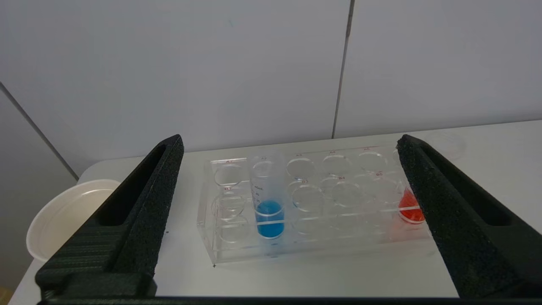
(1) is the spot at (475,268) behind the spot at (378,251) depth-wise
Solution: no
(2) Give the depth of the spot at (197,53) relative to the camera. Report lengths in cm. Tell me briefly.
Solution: I'd estimate 31.9 centimetres.
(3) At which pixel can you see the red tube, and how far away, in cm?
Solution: (409,208), 25.9 centimetres
